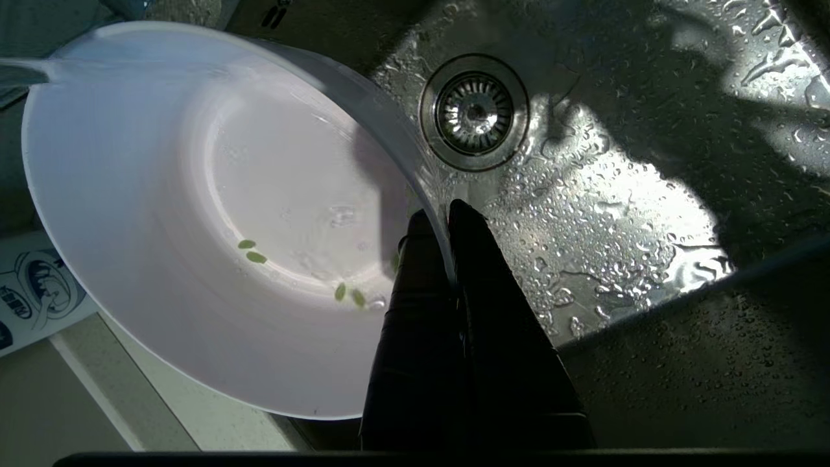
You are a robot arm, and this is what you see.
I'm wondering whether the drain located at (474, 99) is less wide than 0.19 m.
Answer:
yes
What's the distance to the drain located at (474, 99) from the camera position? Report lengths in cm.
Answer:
41.5 cm from the camera.
